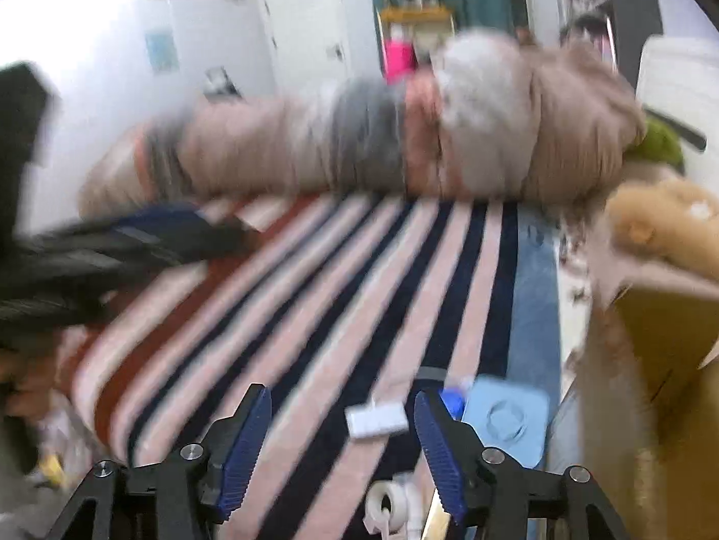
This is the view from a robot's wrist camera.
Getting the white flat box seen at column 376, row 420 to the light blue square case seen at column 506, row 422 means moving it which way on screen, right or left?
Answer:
right
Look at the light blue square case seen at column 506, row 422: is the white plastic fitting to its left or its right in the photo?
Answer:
left
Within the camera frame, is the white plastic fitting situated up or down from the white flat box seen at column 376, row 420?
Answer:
down
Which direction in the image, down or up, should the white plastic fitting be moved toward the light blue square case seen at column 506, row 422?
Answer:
up
